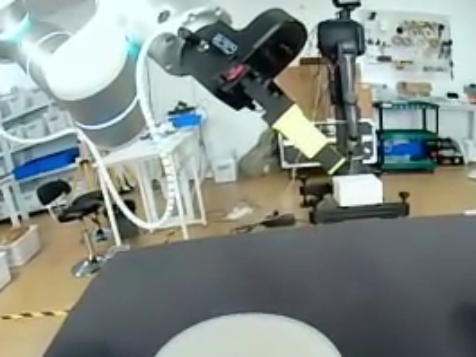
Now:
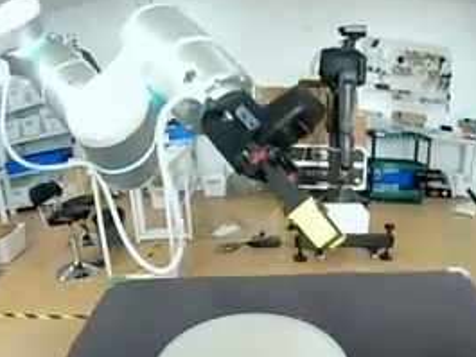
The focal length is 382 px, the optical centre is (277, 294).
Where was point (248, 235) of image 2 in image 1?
[262, 216]
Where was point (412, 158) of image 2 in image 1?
[420, 127]
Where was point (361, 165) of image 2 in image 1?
[370, 138]
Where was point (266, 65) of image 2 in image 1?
hidden
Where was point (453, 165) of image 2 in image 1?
[463, 132]
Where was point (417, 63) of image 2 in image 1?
[416, 33]
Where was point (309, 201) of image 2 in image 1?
[296, 111]
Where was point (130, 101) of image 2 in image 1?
[107, 54]
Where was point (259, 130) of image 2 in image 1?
[238, 53]
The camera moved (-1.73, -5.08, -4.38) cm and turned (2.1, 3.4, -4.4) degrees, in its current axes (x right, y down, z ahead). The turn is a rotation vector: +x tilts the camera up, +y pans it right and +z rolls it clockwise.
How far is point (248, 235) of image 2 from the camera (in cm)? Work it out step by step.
In image 1: (262, 216)
Lens distortion: small
Corrected for the turn = (262, 216) rotated by (-2.1, -3.4, 4.4) degrees = (245, 228)
Disparity in y = 228 − 235 = -7 px, too small to triangulate
Depth by eye ≈ 291.6 cm
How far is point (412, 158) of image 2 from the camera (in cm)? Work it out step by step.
In image 1: (420, 127)
Lens distortion: too large to triangulate
Depth by eye ≈ 395.7 cm
